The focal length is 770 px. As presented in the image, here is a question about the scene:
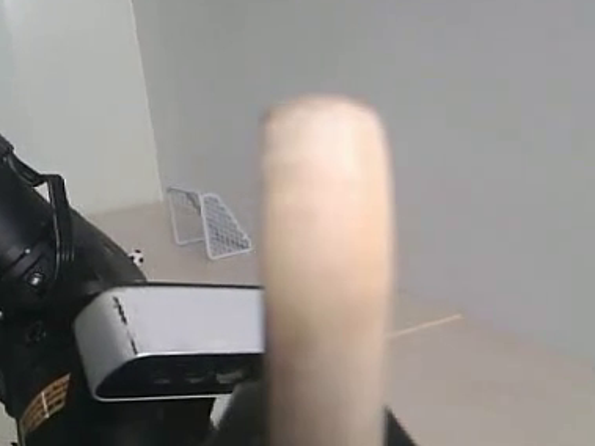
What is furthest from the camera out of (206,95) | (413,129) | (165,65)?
(165,65)

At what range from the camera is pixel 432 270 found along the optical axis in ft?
3.178

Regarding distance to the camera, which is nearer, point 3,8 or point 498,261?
point 498,261

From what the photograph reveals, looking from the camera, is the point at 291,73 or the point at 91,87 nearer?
the point at 291,73

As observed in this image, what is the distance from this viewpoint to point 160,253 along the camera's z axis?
149.5 cm

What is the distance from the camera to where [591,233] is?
0.725 metres

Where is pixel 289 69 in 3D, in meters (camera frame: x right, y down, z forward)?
(-0.012, -0.235, 1.190)

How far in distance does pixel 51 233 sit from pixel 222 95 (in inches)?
45.55

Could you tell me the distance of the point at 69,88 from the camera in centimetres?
174.5

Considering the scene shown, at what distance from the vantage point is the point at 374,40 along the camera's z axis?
3.192 feet

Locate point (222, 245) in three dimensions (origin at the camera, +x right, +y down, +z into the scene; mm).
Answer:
(-144, 44, 1479)

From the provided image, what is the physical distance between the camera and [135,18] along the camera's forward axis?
1.864 meters

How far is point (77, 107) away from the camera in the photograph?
5.775 feet

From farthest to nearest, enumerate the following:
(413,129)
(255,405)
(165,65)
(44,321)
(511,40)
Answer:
(165,65) > (413,129) > (511,40) > (44,321) > (255,405)

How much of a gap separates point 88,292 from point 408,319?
2.257 ft

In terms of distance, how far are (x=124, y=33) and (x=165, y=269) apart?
2.199ft

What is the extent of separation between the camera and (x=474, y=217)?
87.1 centimetres

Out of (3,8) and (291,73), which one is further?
(3,8)

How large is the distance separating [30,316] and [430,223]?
68.6 centimetres

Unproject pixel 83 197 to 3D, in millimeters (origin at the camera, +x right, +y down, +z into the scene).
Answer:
(-498, -60, 1805)

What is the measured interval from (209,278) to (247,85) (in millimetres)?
344

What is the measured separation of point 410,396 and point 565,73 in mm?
338

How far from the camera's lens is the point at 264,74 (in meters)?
1.273
